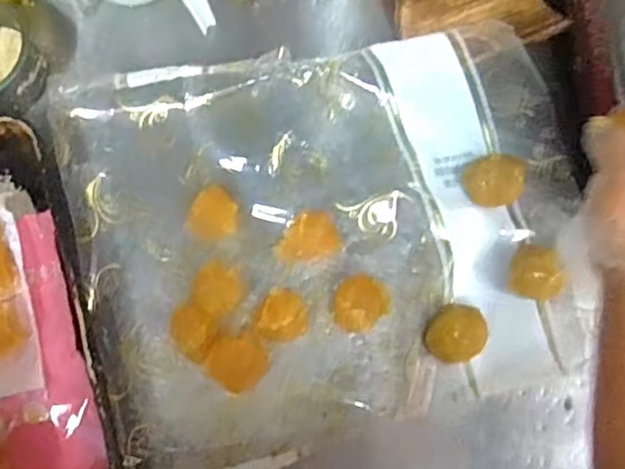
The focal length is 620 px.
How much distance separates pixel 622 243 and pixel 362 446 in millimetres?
282

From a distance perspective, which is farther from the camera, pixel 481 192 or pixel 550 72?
pixel 550 72

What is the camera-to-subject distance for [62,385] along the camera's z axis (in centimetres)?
54.5

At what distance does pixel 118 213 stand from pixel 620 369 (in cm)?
43.6

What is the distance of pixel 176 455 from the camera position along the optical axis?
53.0 centimetres

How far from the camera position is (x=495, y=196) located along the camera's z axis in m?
0.58

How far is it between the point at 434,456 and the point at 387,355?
9.5 centimetres

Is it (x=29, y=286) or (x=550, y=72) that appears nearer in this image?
(x=29, y=286)

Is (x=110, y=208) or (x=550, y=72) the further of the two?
(x=550, y=72)

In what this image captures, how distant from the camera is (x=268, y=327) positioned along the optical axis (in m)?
0.54

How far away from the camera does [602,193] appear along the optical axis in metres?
0.40

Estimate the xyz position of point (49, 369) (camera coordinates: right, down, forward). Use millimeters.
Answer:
(-236, 121, 549)

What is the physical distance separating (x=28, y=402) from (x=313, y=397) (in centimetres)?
24.9

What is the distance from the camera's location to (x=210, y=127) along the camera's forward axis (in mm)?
612

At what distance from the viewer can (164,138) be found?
0.60m

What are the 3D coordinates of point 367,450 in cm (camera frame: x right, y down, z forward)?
(4.8, 19.0, 54.0)

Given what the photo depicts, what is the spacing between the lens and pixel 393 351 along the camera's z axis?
0.56m

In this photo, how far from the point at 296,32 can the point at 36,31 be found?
295 mm

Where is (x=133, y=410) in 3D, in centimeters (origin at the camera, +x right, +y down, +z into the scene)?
(-15.8, 15.6, 54.3)

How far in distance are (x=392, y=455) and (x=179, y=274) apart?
254mm

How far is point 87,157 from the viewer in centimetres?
58.0
